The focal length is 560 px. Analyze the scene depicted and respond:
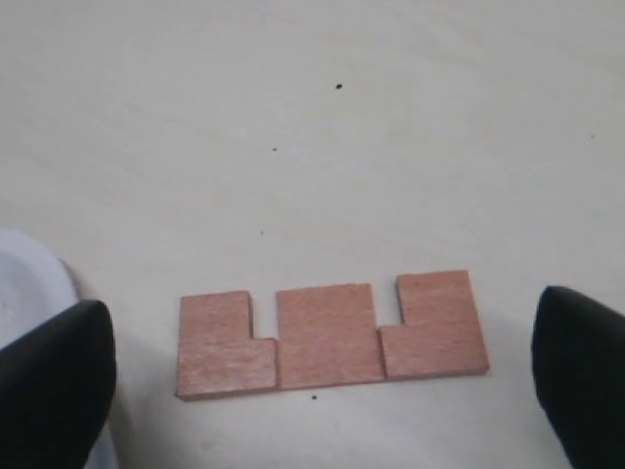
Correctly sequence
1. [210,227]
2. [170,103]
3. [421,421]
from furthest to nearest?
1. [170,103]
2. [210,227]
3. [421,421]

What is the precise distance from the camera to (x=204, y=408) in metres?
0.139

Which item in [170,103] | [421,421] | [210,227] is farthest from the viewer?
[170,103]

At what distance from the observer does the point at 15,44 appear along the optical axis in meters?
0.195

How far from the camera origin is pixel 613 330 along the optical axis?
0.097 meters

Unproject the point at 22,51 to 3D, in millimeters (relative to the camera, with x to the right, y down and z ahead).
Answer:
(-102, -65, 194)

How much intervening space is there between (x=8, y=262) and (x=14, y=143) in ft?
0.156

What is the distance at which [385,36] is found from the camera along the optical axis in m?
0.191

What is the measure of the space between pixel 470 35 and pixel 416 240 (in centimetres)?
8.1

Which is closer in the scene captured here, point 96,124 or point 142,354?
point 142,354

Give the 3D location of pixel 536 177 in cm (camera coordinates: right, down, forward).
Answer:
(6.5, -1.7, 16.4)

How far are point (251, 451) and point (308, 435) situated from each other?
0.045 ft

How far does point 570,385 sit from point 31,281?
12.9 centimetres

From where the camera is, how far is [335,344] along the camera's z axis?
14.2cm

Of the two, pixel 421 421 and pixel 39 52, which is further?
pixel 39 52

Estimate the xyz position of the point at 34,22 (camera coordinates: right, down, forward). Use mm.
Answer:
(-102, -78, 200)

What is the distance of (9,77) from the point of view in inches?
7.42

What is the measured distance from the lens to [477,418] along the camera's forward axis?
137 mm

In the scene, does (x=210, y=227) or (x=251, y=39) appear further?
(x=251, y=39)

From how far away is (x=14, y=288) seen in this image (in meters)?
0.150

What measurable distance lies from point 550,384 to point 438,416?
0.031 metres

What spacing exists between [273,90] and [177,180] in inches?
1.75

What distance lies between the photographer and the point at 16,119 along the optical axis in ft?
0.592
